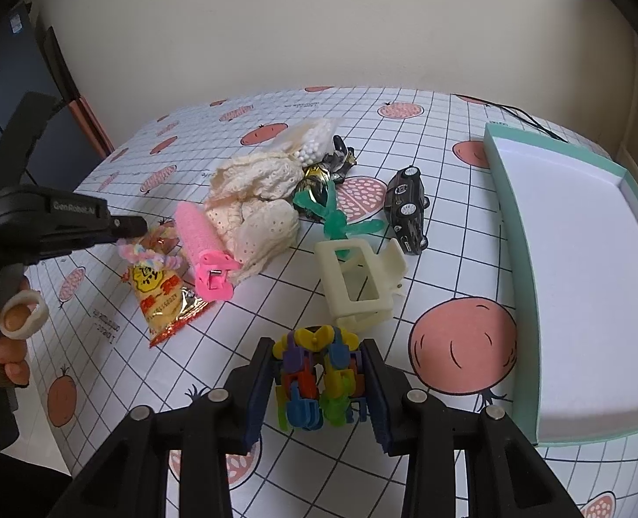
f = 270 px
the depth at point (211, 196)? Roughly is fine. 8 inches
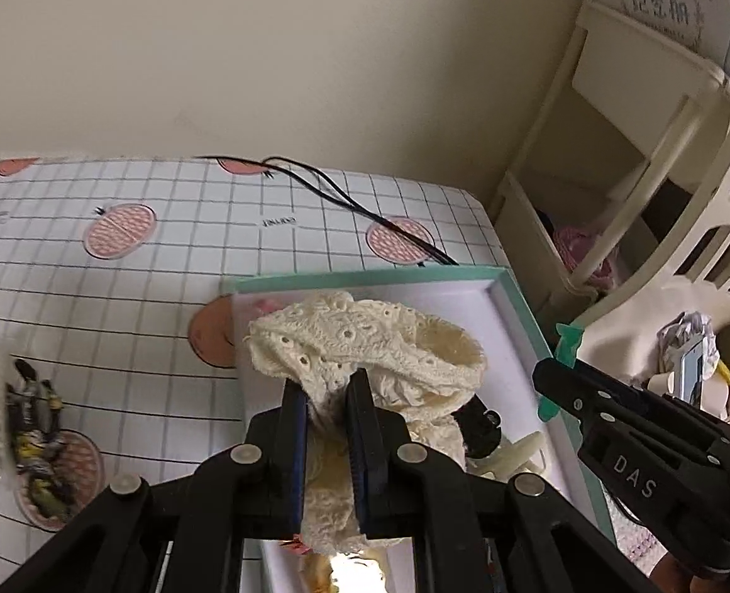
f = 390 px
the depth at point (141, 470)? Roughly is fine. 7 inches
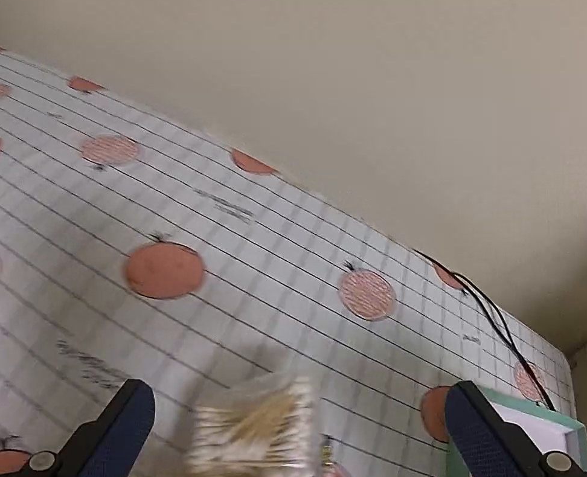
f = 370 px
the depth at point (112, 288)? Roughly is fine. 10 inches
